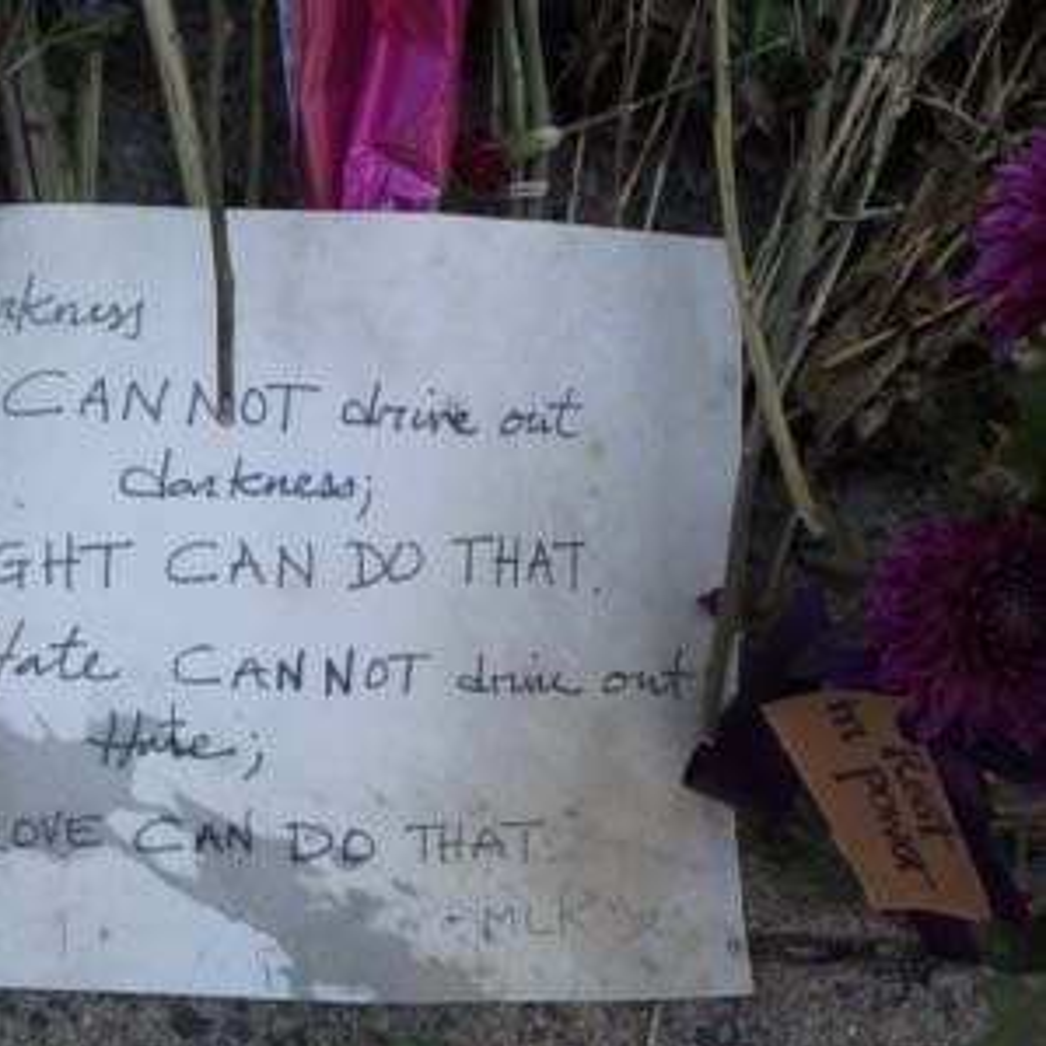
[INFO] the brown paper tag @ 879,802 z distance from camera: 91.1 cm
[INFO] point 460,648 depth from viewpoint: 94.4 cm
[INFO] lens-to-handwritten note @ 281,620 distance: 94.0 cm
[INFO] depth to point 26,474: 93.8 cm
[INFO] camera range to point 1,498: 93.6 cm
